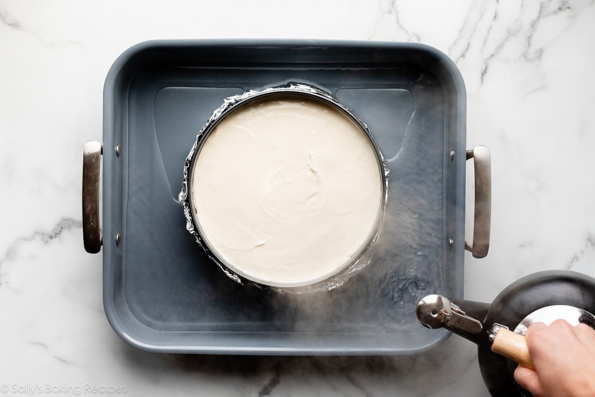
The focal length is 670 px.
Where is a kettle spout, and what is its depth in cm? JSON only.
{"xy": [452, 315], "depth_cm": 64.8}
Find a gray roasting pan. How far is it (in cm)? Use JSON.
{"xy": [255, 316], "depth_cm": 81.0}
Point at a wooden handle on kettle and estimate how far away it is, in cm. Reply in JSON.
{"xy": [512, 347], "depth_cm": 61.5}
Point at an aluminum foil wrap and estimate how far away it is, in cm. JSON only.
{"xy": [213, 257], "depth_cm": 75.7}
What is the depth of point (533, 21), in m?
0.848
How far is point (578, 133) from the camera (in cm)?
84.7
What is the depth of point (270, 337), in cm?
80.4
